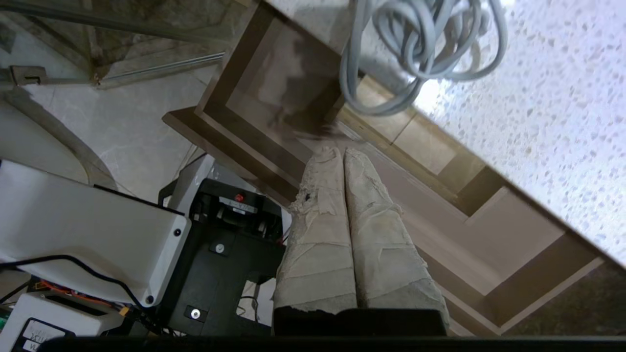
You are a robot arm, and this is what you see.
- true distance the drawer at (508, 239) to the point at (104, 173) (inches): 54.4
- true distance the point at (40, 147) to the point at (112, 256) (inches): 42.3
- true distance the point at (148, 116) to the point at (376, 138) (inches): 34.1
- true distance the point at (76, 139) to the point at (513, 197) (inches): 58.4
